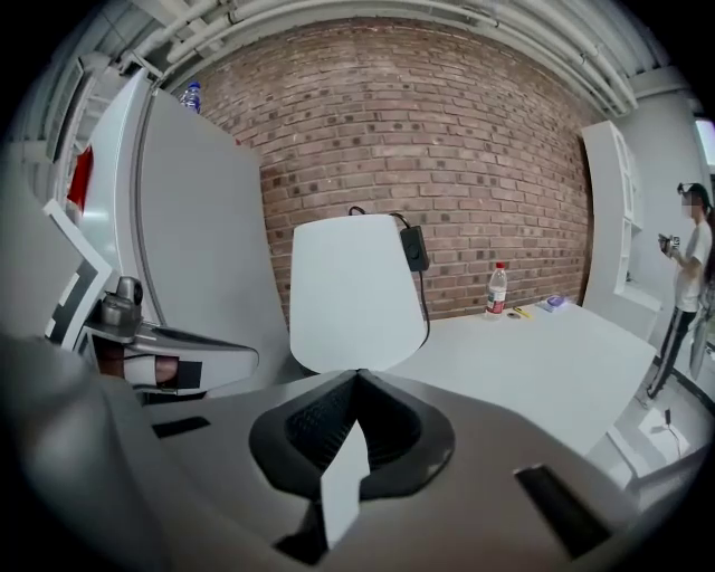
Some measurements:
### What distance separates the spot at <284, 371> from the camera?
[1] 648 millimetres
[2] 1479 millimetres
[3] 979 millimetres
1

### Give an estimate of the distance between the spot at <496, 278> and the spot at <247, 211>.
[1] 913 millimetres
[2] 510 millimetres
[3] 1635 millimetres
1

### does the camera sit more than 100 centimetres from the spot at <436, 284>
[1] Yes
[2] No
2

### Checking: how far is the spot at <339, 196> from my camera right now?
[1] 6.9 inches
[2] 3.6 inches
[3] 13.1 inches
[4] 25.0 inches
4

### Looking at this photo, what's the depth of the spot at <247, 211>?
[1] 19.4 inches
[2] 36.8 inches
1

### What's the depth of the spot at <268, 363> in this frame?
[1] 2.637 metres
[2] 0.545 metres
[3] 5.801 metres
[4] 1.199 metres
2

